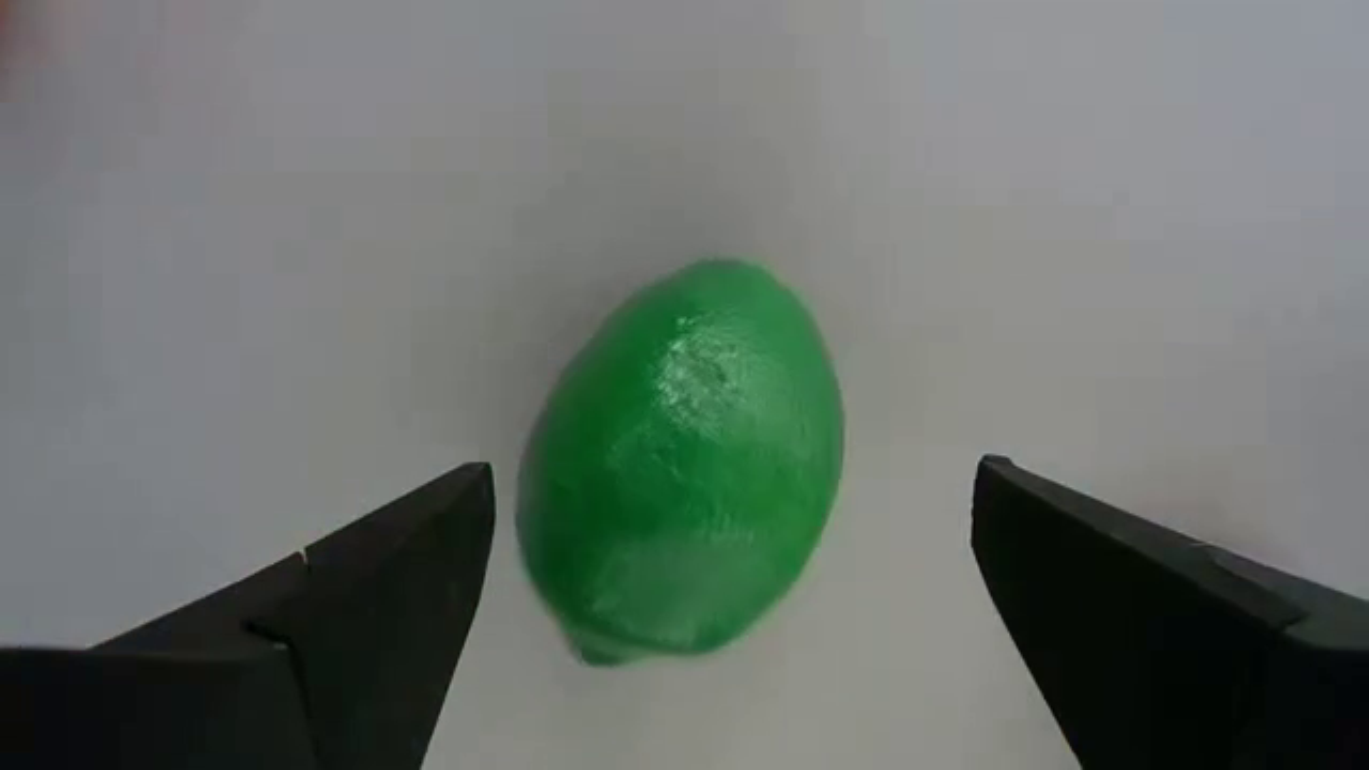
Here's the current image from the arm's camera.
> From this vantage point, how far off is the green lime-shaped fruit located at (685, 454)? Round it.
Looks like 14 cm.
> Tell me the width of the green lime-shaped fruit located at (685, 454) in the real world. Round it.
The green lime-shaped fruit located at (685, 454): about 8 cm.
